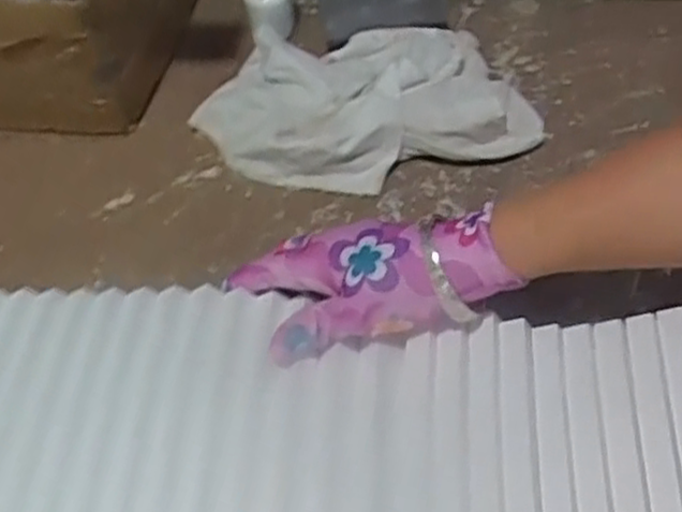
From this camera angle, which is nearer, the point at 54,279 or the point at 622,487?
the point at 622,487

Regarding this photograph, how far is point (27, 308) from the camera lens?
1.629 ft

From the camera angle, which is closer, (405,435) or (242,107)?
(405,435)

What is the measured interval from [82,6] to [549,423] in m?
0.40

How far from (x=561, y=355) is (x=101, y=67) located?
382mm

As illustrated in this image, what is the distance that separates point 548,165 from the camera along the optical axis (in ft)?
1.90

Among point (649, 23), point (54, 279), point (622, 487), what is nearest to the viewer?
point (622, 487)

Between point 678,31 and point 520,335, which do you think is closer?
point 520,335

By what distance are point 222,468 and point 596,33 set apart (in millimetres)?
432

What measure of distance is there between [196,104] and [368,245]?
25.6 centimetres

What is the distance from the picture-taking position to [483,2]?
68.4 centimetres

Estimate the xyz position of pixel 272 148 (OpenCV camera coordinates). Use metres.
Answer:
(-0.049, -0.077, 0.580)

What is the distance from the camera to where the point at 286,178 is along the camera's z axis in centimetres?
59.5

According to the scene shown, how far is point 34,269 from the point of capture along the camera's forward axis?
57.4cm

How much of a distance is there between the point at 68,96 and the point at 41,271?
5.28 inches

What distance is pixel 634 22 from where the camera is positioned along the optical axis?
643mm

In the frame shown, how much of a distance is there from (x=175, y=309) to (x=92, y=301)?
0.169 feet

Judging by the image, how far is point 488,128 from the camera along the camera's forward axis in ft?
1.86

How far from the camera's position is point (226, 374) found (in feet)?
1.57

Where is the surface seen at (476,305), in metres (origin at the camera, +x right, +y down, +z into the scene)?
(0.075, 0.027, 0.447)

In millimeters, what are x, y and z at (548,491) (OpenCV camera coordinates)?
(111, 125, 436)

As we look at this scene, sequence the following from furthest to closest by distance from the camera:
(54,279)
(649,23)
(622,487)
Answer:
(649,23) → (54,279) → (622,487)

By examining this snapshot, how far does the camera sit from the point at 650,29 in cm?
63.1
